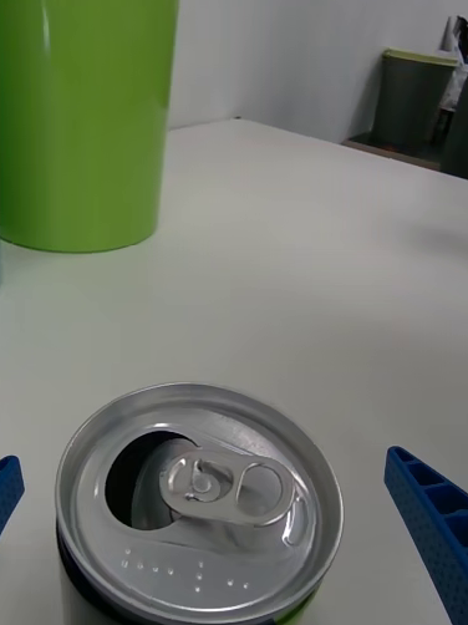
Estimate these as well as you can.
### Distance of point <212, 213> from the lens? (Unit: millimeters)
About 484 mm from the camera.

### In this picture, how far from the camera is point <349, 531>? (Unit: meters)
The depth is 0.201 m.

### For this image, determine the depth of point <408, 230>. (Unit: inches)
Somewhere near 20.8 in.

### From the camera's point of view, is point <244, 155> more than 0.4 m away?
yes

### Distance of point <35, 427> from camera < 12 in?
yes

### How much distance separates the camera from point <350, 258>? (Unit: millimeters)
Somewhere near 445 mm.

